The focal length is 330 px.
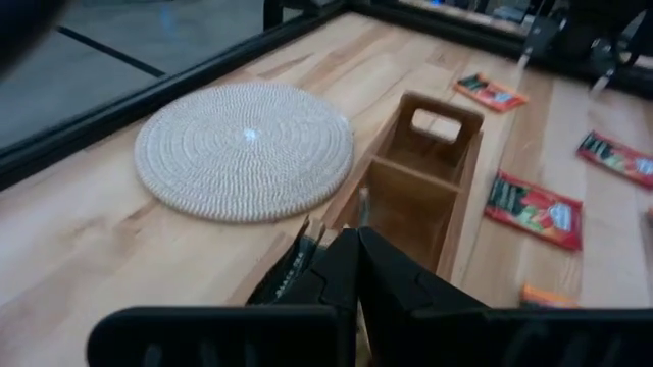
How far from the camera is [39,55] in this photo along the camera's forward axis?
75.69 inches

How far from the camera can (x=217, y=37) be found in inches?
89.58

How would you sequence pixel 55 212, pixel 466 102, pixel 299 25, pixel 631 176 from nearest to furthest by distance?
1. pixel 55 212
2. pixel 631 176
3. pixel 466 102
4. pixel 299 25

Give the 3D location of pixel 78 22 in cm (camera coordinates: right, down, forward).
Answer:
(-172.8, -112.9, 225.6)

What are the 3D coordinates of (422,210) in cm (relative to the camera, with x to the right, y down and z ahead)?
(7.1, 1.8, 24.9)

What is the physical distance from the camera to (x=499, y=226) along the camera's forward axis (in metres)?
0.27

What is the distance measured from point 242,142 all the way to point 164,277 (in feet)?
0.45

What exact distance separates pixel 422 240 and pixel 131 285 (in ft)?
0.65

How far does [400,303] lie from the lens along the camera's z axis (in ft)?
0.20

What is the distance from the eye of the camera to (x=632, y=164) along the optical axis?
1.114 ft

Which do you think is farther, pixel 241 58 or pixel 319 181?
pixel 241 58

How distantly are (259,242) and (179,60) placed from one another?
7.000 ft

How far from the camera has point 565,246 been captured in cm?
25.7

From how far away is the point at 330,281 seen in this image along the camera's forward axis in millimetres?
69

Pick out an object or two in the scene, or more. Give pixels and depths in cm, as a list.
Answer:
- round woven mat (245,151): 29.4 cm

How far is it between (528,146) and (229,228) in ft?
1.04

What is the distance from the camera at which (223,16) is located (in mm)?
2539

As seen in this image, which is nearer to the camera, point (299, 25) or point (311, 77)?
point (311, 77)
